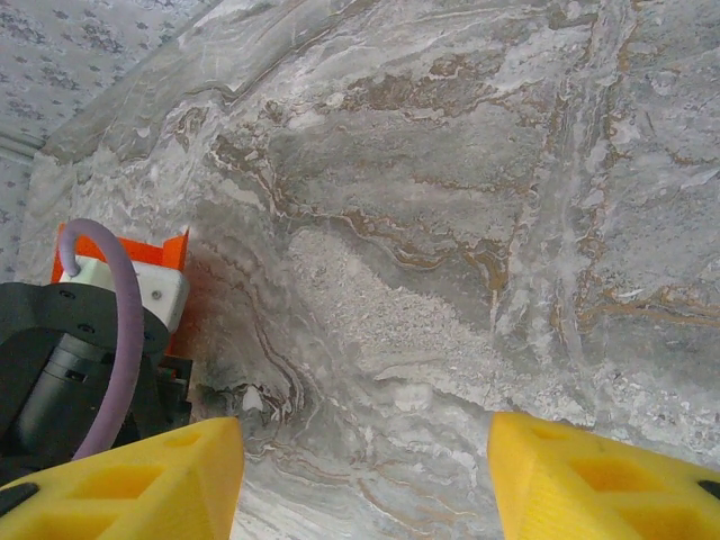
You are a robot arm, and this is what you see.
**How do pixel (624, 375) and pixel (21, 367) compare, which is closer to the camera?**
pixel (21, 367)

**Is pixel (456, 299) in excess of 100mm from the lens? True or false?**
true

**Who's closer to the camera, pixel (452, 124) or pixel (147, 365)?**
pixel (147, 365)

